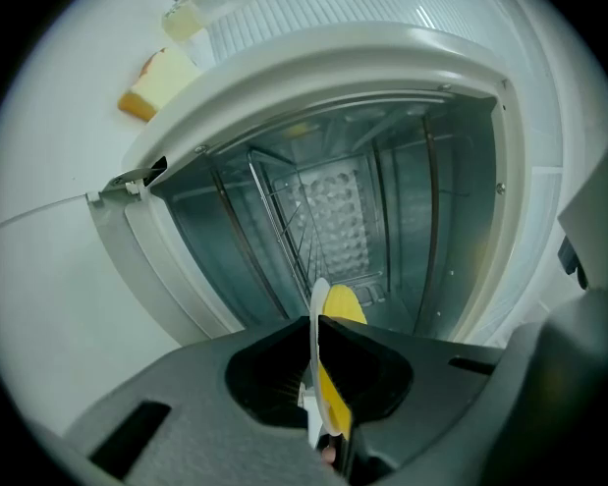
Depth to the surface at 192,331, please. Tell me briefly.
Close to 79 mm.
Give the depth of the surface at 202,324 relative to the camera. Tell me briefly.
Approximately 87 mm.
ok so the surface at 359,281 and the surface at 377,222, which one is further away from the camera in this shot
Tell me briefly.
The surface at 359,281 is further.
closer to camera: the surface at 206,351 or the surface at 391,190? Tell me briefly.
It looks like the surface at 206,351 is nearer.
Distance from the surface at 192,331 to the surface at 377,222? Tell me briefly.
Straight line: 338 mm.
Estimate the camera's range to the surface at 383,172. Tell me briefly.
About 207 mm from the camera.
How much is the distance from the surface at 359,281 to the surface at 206,351? Tell me briefly.
Estimated: 366 mm.
